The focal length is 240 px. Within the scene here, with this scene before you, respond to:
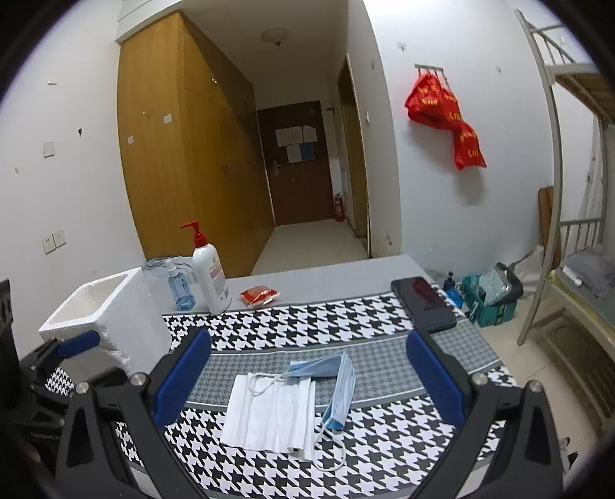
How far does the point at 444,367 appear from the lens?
7.2cm

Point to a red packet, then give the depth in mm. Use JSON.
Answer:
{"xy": [259, 296], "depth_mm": 470}

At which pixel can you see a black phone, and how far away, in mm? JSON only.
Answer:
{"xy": [427, 303], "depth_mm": 379}

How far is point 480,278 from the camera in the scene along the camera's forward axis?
1.325 metres

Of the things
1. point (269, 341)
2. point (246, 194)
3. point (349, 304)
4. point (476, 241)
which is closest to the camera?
point (269, 341)

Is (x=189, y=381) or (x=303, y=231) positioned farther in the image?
(x=303, y=231)

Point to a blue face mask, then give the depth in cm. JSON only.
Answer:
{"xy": [338, 384], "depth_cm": 23.5}

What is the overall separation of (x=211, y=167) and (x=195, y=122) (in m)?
0.411

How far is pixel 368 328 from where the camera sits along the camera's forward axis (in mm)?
373

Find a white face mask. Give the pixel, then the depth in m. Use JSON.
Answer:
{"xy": [268, 415], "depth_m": 0.243}

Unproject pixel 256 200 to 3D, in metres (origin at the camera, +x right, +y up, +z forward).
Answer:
(-0.677, 0.794, 2.984)

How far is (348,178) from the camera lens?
9.429ft

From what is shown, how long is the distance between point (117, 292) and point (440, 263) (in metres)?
1.629

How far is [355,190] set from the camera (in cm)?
271.0

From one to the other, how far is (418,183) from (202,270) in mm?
1236

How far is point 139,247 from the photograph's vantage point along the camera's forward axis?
1483 millimetres

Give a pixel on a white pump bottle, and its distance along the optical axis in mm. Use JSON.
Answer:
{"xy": [209, 276], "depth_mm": 440}

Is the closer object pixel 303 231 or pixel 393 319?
pixel 393 319

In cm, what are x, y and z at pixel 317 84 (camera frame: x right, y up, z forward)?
(15.0, 287.6, 304.2)

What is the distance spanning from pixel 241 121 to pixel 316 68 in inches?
61.96

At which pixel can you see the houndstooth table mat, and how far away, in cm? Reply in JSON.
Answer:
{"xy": [384, 441], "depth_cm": 18.9}

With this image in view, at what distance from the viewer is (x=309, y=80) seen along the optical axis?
3.019m

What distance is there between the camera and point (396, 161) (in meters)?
1.196
